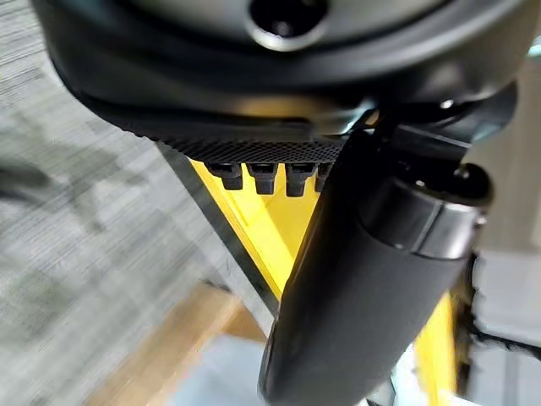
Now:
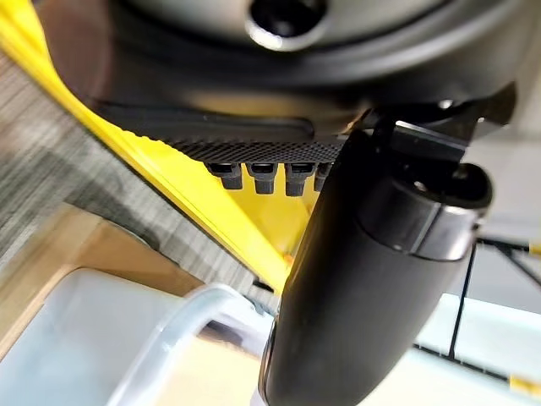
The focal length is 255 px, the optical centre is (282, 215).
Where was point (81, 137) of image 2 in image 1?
[218, 242]
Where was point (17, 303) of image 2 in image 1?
[188, 344]
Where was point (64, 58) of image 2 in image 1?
on the gripper
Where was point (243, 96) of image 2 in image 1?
on the gripper
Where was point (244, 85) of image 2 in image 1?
on the gripper
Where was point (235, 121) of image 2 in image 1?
on the gripper
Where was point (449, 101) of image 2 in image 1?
on the gripper
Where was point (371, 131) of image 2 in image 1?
on the gripper
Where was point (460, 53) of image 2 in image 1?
on the gripper
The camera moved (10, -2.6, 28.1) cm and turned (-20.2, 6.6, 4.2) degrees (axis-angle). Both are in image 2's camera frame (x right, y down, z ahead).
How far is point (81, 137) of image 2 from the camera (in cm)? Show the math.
Same point in image 1: (218, 242)
Lens distortion: small
Without the rotation = (218, 242) rotated by (20.2, -6.6, -4.2) degrees = (182, 156)
Disparity in x = 182 − 81 = 101 px
Pixels from centre = 182 − 282 = -100 px
Depth = (focal length × move right − pixels from centre × move ahead) ÷ disparity = (255 × 10 − (-100) × 28.1) ÷ 101 = (2550 − (-2810)) ÷ 101 = 5360 ÷ 101 = 53.1 cm
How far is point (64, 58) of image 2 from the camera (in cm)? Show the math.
Same point in image 1: it moves with the camera, so can't triangulate
Depth by eye ≈ 4.6 cm
